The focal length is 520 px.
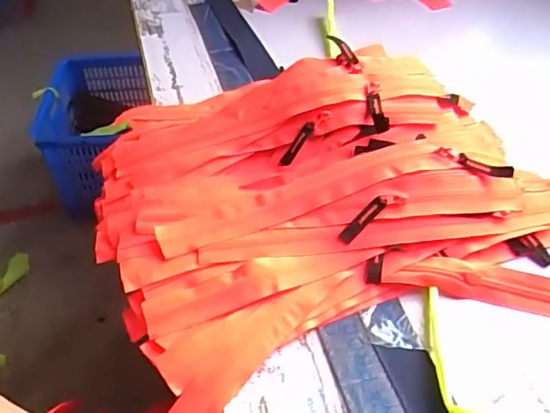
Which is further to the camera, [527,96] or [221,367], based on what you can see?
[527,96]

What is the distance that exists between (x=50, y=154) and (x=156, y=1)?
66.5 centimetres

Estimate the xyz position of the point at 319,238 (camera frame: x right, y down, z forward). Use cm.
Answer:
(3.8, 2.7, 44.5)

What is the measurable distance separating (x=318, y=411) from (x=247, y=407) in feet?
0.169

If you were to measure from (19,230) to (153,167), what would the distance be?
3.677 ft

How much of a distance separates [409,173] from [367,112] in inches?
3.00

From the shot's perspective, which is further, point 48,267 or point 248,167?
point 48,267

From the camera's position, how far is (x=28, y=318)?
130.6 cm

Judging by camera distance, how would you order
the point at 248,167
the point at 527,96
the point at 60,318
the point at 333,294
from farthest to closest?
the point at 60,318 → the point at 527,96 → the point at 248,167 → the point at 333,294

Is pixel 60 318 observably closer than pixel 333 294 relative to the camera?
No

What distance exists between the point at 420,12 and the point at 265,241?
604mm

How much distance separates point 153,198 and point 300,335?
0.182m

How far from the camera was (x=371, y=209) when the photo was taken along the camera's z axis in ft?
1.464

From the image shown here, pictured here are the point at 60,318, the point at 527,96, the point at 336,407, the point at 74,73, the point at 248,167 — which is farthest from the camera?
the point at 74,73

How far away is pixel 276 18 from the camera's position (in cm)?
81.6

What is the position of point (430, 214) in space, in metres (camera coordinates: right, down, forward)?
(0.132, 0.007, 0.454)

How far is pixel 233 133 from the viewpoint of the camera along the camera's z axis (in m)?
0.510

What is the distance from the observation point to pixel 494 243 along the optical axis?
466 millimetres

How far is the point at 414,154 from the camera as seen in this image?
47.2 cm

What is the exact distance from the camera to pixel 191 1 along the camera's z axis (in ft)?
2.758

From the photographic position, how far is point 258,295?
1.351 feet

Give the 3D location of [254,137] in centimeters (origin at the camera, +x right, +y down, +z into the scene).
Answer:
(-2.1, -6.8, 50.4)

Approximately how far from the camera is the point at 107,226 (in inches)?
18.70
